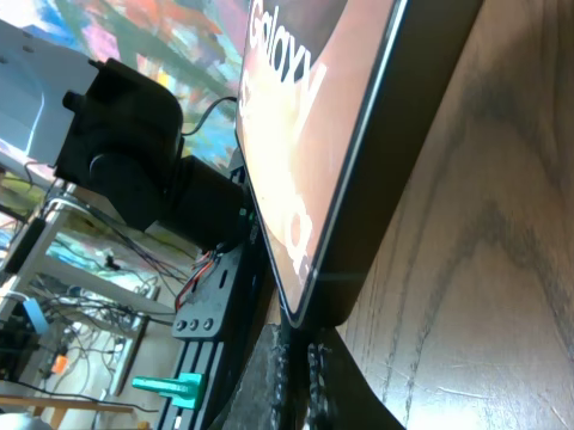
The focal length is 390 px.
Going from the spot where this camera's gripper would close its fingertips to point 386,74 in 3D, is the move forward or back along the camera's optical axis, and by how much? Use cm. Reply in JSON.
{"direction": "back", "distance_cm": 4.2}

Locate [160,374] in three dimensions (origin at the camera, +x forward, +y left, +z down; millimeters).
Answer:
(1945, 634, 802)

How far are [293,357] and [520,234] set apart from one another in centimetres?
14.7

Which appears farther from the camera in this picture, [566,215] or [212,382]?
[212,382]

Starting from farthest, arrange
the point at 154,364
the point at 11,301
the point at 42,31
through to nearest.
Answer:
the point at 154,364 → the point at 11,301 → the point at 42,31

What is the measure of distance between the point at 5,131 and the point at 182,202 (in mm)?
113

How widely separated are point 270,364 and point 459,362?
13.2 centimetres

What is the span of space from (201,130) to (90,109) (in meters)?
0.973

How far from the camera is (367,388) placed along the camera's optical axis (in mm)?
65

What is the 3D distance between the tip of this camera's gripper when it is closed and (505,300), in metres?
0.123

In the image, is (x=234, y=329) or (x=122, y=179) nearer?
(x=122, y=179)

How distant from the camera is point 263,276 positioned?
30.4 centimetres

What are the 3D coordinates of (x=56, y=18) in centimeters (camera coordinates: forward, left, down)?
(93.1, 55.9, -47.8)

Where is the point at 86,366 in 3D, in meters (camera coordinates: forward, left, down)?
(2.590, 1.344, 1.015)

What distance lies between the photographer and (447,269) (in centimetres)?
19.8

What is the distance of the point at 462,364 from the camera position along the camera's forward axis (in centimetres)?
17.0

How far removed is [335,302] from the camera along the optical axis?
76mm

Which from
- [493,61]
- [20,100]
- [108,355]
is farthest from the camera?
[108,355]

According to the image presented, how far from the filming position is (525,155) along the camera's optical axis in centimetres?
19.7

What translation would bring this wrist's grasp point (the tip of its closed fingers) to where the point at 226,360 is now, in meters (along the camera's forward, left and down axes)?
(0.173, 0.042, 0.066)

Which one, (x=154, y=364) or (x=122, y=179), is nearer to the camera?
(x=122, y=179)

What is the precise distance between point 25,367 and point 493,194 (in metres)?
3.796

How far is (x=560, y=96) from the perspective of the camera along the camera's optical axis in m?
0.199

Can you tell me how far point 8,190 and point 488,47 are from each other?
2.147 metres

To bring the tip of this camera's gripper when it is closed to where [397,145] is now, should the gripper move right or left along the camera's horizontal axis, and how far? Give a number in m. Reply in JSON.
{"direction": "right", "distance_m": 0.017}

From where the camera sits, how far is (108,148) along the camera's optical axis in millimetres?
242

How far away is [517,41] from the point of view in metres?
0.239
